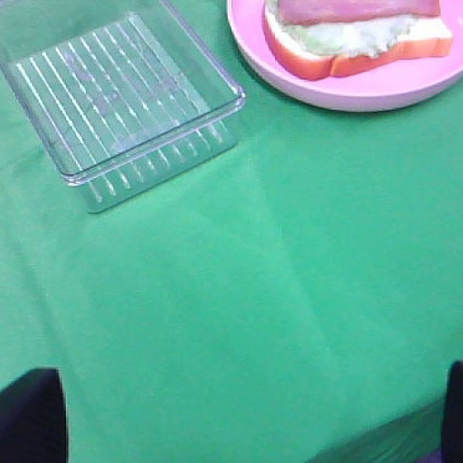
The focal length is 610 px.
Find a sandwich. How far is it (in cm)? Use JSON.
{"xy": [331, 25], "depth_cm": 47.8}
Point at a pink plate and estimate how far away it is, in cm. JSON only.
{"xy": [400, 84], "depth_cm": 47.7}
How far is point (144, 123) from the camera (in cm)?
46.6
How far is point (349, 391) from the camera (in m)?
0.359
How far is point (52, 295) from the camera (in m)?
0.396
